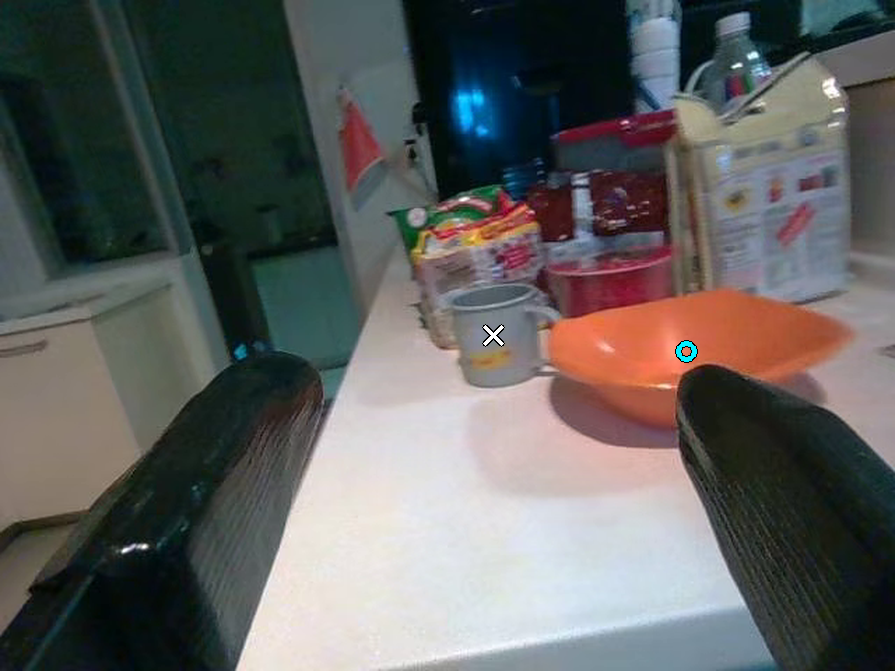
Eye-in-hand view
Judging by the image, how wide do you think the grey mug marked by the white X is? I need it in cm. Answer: Somewhere near 9.5 cm.
